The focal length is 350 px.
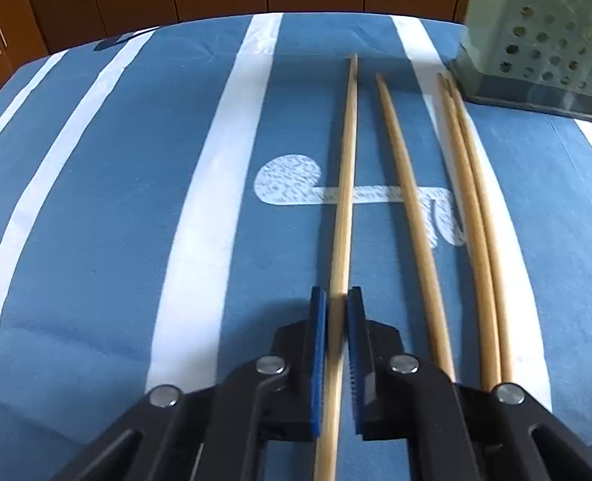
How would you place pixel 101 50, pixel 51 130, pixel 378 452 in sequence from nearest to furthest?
pixel 378 452, pixel 51 130, pixel 101 50

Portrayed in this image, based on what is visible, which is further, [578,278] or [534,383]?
[578,278]

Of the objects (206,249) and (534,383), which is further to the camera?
(206,249)

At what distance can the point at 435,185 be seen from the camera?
6.33 inches

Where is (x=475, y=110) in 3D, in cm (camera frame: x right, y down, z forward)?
(11.7, -8.5, 19.2)

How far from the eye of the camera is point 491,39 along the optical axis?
159 millimetres

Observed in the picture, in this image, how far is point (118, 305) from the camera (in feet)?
0.448

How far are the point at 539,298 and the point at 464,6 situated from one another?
1.433 m

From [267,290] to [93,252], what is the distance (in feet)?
0.302

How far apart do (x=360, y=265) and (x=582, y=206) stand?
0.460ft

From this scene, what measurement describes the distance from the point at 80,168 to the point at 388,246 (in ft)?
0.617

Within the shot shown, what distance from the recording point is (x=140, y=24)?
3.775 ft

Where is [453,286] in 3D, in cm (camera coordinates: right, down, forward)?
(6.5, 2.0, 13.2)

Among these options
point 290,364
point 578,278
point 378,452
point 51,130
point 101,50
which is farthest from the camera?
point 101,50

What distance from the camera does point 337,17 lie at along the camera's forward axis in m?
0.270

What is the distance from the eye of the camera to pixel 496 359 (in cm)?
11.0

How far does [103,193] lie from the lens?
0.561ft

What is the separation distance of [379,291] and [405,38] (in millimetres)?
229

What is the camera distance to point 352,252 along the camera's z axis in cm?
14.4

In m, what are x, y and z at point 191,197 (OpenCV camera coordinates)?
(-0.052, -0.020, 0.165)

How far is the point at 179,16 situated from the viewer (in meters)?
1.141

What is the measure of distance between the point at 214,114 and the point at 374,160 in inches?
4.06

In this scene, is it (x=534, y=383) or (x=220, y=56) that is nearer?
(x=534, y=383)
